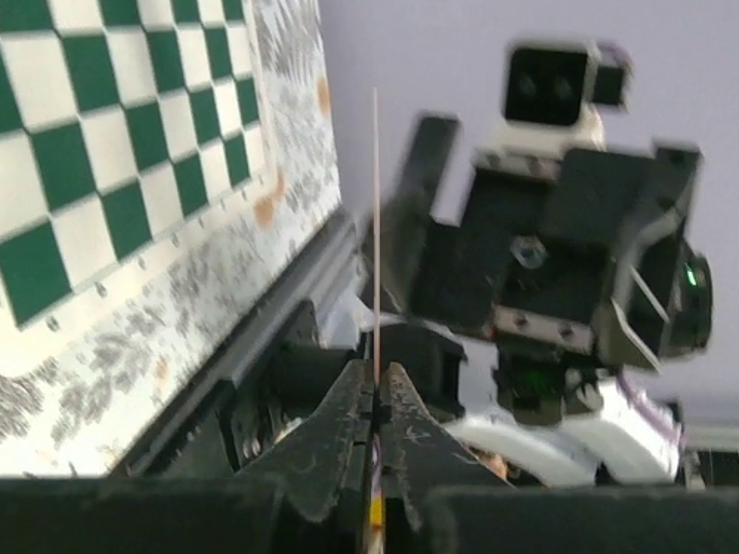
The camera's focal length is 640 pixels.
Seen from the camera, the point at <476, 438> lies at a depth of 19.4in.
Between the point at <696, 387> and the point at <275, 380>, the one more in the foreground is the point at <275, 380>.
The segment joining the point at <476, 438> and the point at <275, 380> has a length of 6.5in.
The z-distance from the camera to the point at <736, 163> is 26.7in.
